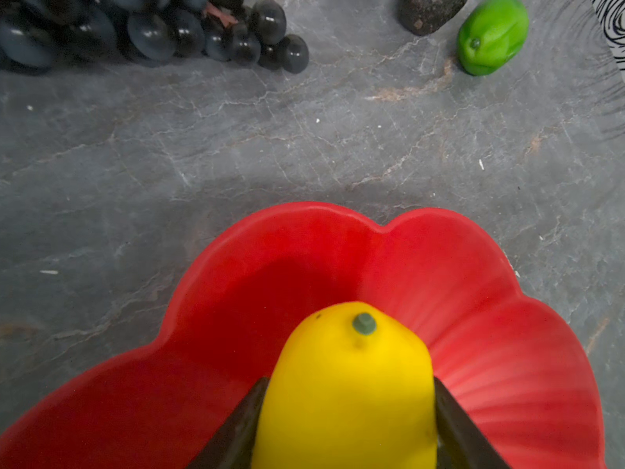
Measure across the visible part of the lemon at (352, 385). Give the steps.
Physical size ≈ 4.8 cm
Edge pixels: (268, 385), (433, 385)
Size in pixels = 433 − 268 = 165 px
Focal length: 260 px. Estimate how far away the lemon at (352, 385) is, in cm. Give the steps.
Distance from the camera = focal length × physical size / size in pixels = 260 × 4.8 / 165 = 7.6 cm
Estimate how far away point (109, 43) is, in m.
0.111
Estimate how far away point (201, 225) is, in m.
0.136
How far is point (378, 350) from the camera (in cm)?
7.5
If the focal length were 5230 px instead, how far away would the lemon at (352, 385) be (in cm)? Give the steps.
Distance from the camera = focal length × physical size / size in pixels = 5230 × 4.8 / 165 = 152.1 cm
